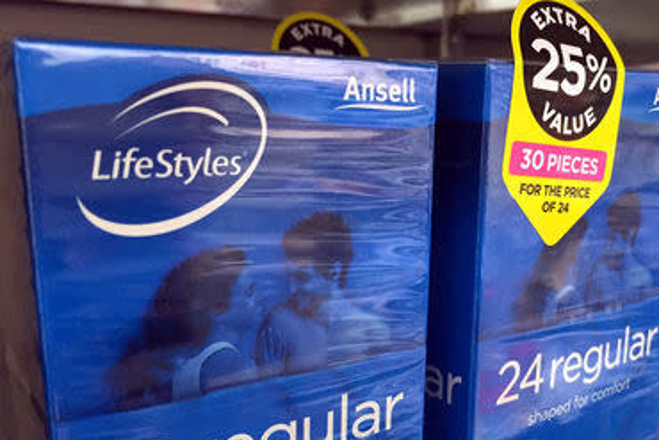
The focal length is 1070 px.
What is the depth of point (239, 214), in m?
0.199
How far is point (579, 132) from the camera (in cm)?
24.6
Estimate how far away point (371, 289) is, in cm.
22.1
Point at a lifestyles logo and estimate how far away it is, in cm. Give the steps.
Pixel: (177, 155)
Opposite edges: (84, 216), (259, 102)
Size in pixels = √((259 − 84)² + (216 − 102)²) = 209 px
Actual size ≈ 3.7 cm
Depth = focal length × actual size / size in pixels = 1070 × 3.7 / 209 = 18.9 cm
